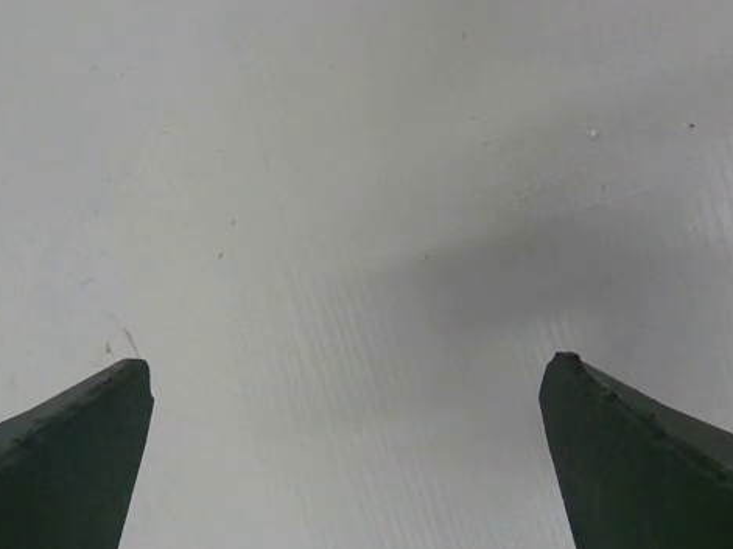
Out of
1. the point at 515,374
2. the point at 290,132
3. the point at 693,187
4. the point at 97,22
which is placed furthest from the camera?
the point at 97,22

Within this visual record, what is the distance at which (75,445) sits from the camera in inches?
4.23

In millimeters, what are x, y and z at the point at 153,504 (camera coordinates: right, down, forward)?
(-109, 116, 335)

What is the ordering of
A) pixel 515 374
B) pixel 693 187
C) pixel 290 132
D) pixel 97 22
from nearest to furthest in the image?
pixel 693 187 < pixel 515 374 < pixel 290 132 < pixel 97 22

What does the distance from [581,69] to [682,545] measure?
0.633ft

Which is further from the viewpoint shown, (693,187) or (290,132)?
(290,132)

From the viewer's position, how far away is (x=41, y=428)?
99mm

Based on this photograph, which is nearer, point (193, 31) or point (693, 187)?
point (693, 187)

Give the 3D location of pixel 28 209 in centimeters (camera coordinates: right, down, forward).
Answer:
(-18.1, -3.5, 35.3)

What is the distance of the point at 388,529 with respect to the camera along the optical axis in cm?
28.5

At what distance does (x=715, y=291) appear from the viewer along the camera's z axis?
0.760 feet

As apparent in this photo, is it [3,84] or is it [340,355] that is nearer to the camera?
[340,355]

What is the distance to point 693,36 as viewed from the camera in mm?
230

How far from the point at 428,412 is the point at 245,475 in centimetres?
9.8

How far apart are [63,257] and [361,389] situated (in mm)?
178

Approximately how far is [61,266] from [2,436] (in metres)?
0.274

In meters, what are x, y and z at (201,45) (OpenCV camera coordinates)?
(-0.076, -0.104, 0.304)

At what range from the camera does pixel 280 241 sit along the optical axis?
29.5 centimetres

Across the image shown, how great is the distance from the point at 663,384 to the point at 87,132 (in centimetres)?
28.5

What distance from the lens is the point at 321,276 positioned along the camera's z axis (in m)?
0.289

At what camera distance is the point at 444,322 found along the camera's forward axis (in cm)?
26.9

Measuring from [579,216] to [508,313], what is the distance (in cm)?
4.4

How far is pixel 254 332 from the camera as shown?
304mm
